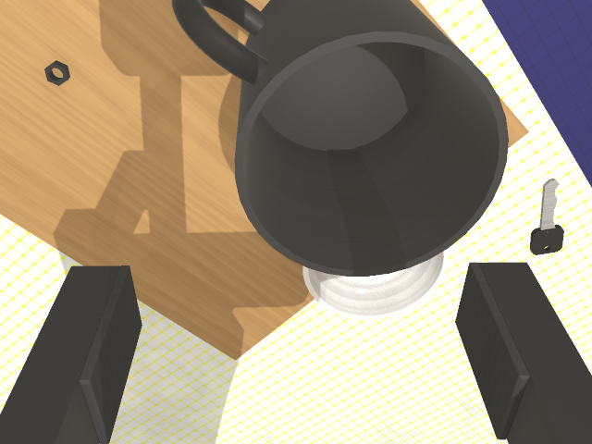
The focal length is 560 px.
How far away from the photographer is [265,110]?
0.922ft

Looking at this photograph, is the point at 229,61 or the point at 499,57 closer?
the point at 229,61

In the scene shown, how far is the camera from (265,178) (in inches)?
9.06

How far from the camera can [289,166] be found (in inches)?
10.43

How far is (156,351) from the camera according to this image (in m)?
0.378

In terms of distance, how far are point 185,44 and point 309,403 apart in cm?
27.3

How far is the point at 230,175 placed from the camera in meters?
0.305

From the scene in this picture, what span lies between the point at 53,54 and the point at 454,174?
0.634ft

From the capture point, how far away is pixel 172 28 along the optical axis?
0.260 meters

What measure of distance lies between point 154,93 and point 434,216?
15.1 centimetres

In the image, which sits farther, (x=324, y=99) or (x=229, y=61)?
(x=324, y=99)

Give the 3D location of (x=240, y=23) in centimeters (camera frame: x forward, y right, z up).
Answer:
(23.4, -2.4, 8.3)

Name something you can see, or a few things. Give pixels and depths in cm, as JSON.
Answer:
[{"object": "mug", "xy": [355, 129], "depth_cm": 28.9}, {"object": "nut", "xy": [54, 78], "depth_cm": 26.7}]

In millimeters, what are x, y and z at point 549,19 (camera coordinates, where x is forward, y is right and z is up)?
(1048, 474, 378)

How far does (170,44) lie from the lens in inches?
10.41

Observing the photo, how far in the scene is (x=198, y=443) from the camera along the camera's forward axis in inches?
17.13

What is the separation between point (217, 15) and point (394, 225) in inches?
5.00
